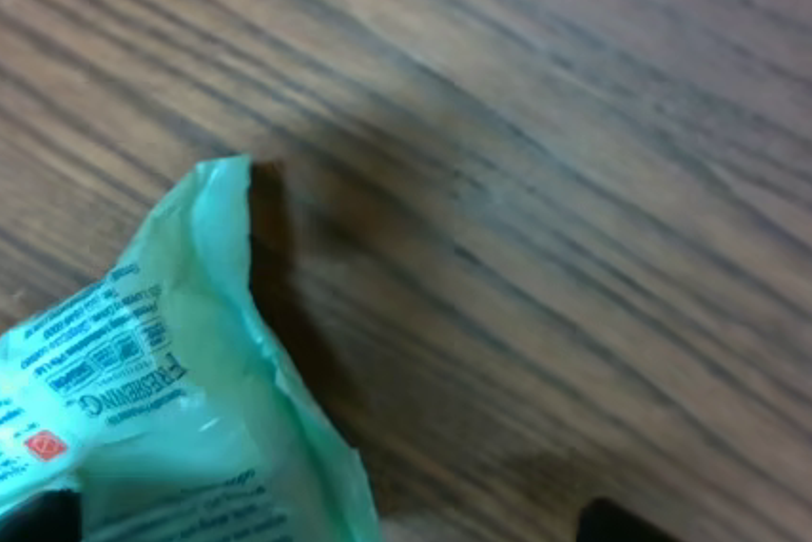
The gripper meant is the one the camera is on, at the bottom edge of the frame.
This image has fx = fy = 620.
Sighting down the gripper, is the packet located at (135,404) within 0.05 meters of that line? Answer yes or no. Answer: Yes.
